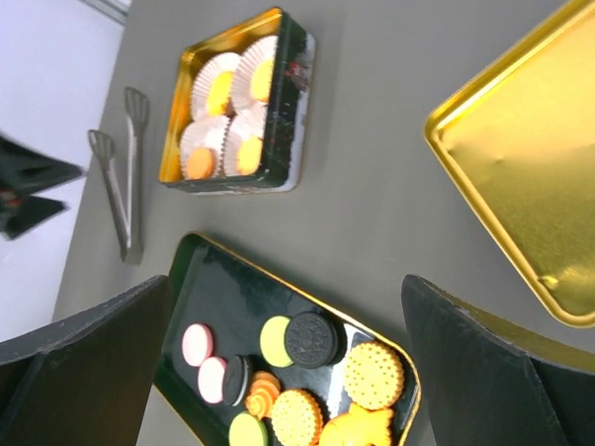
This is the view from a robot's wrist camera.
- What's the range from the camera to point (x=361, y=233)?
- 13.0 inches from the camera.
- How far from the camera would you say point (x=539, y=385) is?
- I'd estimate 2.6 inches.
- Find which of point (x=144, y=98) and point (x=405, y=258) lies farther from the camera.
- Point (x=144, y=98) lies farther out.
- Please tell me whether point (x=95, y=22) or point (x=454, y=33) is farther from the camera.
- Point (x=95, y=22).
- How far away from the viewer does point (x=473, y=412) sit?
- Estimated at 3.6 inches.
